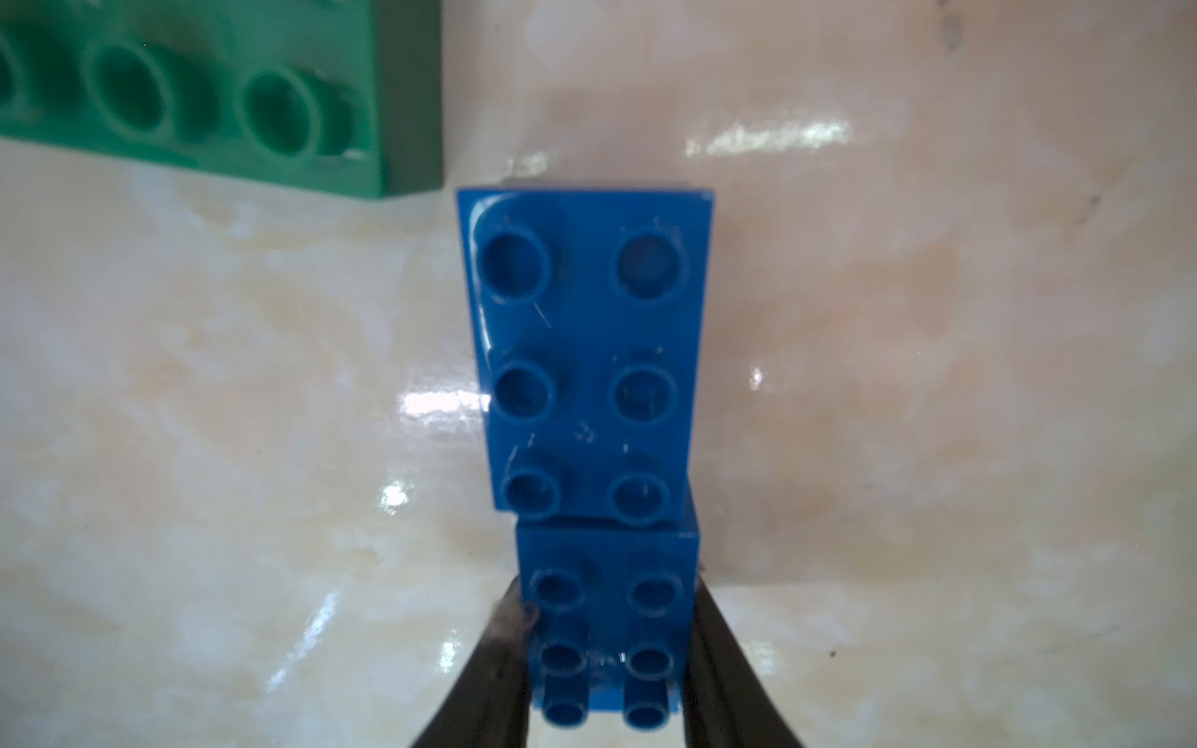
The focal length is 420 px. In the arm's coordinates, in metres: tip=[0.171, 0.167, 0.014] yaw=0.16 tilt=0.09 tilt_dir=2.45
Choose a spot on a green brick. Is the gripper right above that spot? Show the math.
Green brick: at (288, 91)
Going straight down, the gripper lands at: (599, 607)
Gap right in the picture: about -0.035 m
Gap up in the picture: about 0.092 m
Picture right, in the arm's axes = (cos(yaw), sin(yaw)) = (cos(0.16), sin(0.16)) = (0.987, 0.159)
Picture up, in the arm's axes = (-sin(yaw), cos(yaw)) = (-0.159, 0.987)
Move = gap right * picture right + gap up * picture up = -0.035 * (0.987, 0.159) + 0.092 * (-0.159, 0.987) = (-0.049, 0.085) m
Goal = tip + move = (0.171, 0.167) + (-0.049, 0.085) = (0.122, 0.252) m
Distance to move = sqrt((-0.049)^2 + 0.085^2) = 0.098 m
Lined up (within 0.02 m)? 0.098 >= 0.02, so no
